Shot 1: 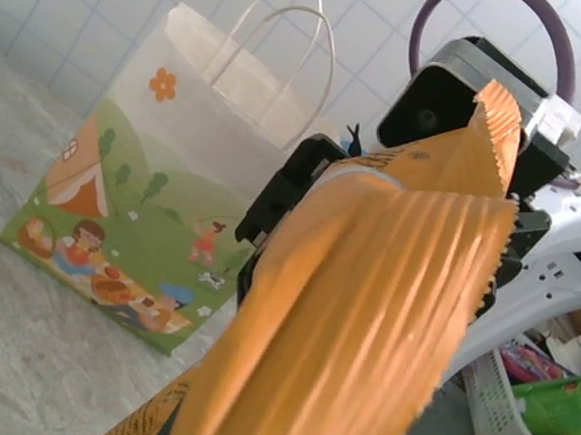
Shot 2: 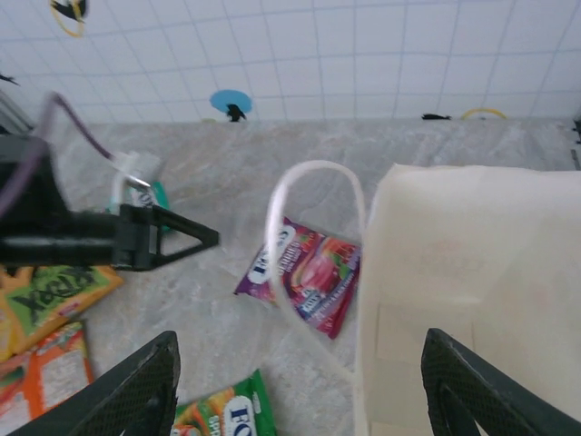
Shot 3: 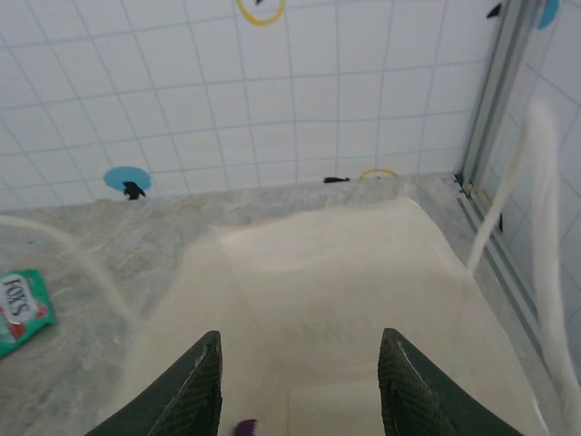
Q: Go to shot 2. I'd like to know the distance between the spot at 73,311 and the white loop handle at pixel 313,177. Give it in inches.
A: 16.2 in
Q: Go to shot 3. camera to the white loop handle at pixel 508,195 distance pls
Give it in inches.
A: 21.8 in
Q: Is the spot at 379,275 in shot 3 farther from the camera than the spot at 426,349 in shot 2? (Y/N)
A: Y
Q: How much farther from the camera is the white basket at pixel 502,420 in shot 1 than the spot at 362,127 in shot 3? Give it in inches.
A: 7.3 in
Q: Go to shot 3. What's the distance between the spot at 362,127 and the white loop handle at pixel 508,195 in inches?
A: 10.1 in
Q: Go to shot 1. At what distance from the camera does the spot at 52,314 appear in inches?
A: 18.6 in
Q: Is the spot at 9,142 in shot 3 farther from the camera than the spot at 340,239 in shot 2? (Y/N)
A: Y
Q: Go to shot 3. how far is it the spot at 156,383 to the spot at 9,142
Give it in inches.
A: 29.0 in
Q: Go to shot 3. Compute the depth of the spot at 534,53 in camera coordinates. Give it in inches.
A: 18.3 in
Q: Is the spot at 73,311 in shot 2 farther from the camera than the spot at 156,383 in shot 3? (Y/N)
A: Y
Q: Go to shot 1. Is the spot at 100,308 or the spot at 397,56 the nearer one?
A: the spot at 100,308
